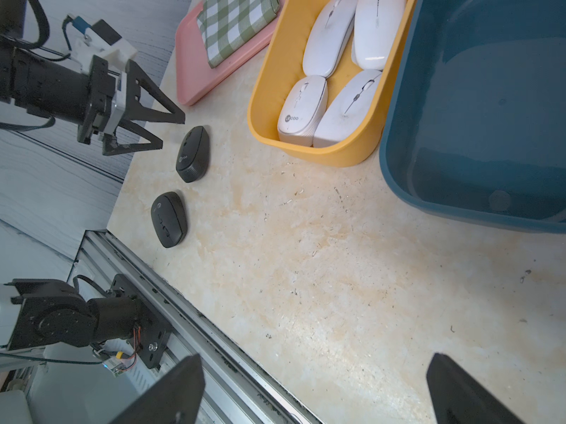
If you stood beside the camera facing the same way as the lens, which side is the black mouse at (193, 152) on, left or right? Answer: left
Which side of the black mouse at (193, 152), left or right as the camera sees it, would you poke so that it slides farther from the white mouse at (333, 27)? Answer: right
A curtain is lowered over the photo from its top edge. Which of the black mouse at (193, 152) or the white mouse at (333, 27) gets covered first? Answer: the white mouse
